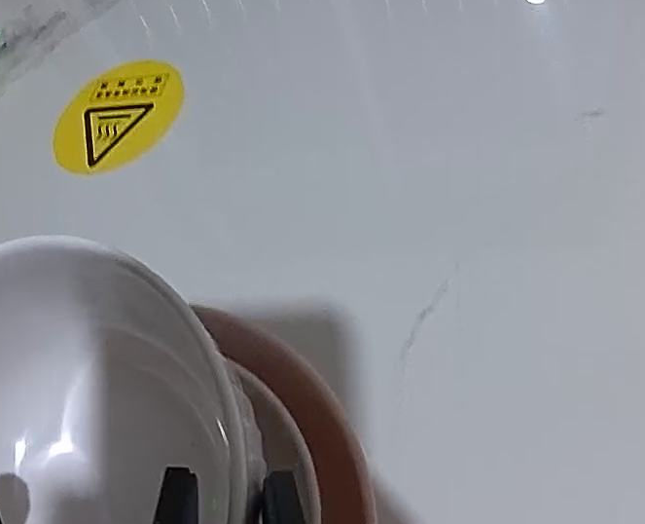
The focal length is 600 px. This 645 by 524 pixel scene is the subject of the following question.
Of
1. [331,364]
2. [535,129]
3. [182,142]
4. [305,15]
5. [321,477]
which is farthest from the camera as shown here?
[305,15]

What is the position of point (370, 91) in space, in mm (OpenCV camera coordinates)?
(29, -96, 326)

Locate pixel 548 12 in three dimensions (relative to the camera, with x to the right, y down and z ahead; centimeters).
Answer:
(14.3, -15.5, 33.0)

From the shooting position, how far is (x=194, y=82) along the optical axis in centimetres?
36.4

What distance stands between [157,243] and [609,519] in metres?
0.25

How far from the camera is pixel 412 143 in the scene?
302 millimetres

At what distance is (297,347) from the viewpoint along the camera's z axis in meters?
0.26

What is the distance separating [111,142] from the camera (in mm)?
356

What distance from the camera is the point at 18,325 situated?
0.15 meters

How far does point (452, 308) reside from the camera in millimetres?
255

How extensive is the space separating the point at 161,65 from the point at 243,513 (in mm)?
343

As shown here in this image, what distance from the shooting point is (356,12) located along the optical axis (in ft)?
1.19

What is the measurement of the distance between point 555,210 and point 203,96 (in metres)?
0.22

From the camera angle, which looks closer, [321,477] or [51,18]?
[321,477]

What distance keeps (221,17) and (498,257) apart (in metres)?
0.26

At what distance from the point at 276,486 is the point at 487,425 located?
0.475 ft

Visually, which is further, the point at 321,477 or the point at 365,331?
the point at 365,331

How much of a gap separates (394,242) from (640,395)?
131 millimetres

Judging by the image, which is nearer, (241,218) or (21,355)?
(21,355)

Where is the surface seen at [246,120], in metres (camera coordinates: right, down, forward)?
(-0.042, -0.082, 0.336)

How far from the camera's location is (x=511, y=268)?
0.26 metres

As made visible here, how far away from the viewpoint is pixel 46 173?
35.8cm

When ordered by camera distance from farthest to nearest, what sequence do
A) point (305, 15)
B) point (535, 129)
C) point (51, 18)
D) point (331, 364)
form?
point (51, 18) → point (305, 15) → point (535, 129) → point (331, 364)
